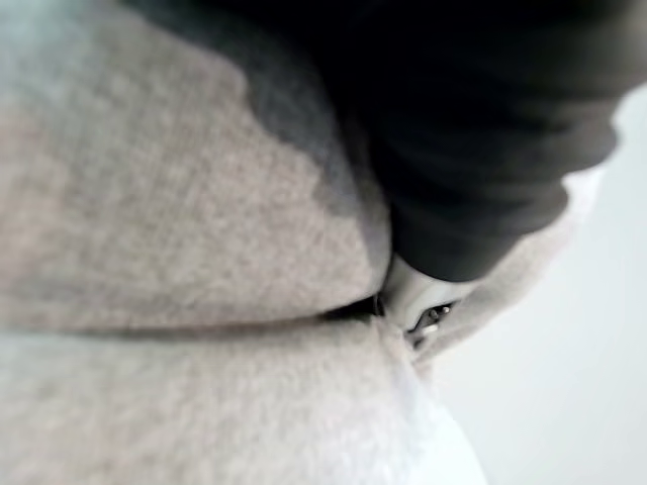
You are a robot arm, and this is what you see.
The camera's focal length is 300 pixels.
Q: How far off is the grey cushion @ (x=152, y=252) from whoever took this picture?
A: 5.7 centimeters
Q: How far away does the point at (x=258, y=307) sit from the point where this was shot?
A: 7.2 centimeters
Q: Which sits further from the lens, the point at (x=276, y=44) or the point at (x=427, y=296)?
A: the point at (x=427, y=296)
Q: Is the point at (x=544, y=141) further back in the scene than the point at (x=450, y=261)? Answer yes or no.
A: no
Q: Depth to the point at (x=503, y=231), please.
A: 6.8 centimeters
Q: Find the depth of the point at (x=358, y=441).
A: 7.1 centimeters
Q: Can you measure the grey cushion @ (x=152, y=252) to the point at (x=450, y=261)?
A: 6.5 centimeters
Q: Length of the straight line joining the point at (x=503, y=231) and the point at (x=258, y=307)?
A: 5.8 centimeters
